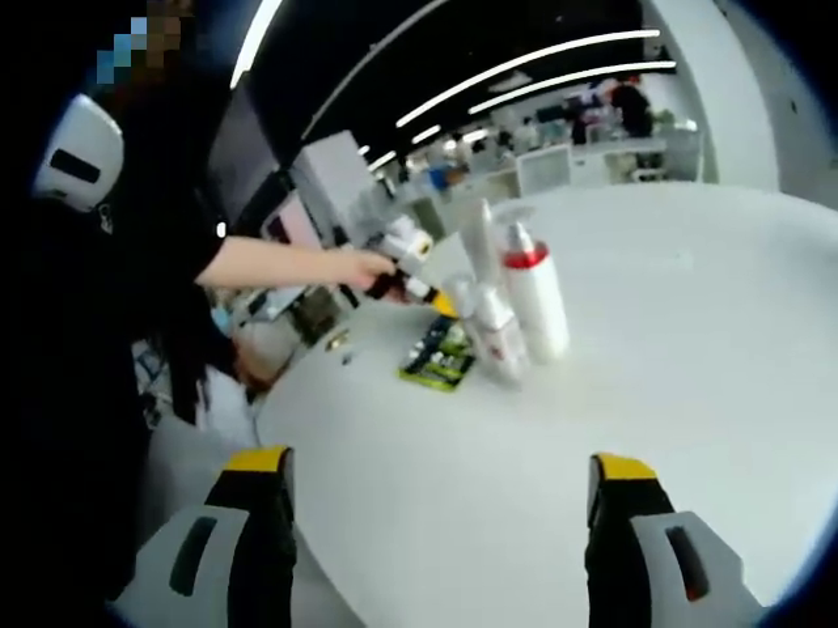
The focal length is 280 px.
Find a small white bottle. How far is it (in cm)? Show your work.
Location: (504, 346)
Opposite edges: (481, 338), (520, 328)
Span in pixels = √((520 - 481)² + (338 - 328)²) = 40 px
True span ≈ 4.0 cm
Depth = focal length · true span / span in pixels = 280 · 4.0 / 40 = 28.0 cm
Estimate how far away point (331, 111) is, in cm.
333.8
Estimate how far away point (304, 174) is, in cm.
390.0
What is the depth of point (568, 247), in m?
0.496
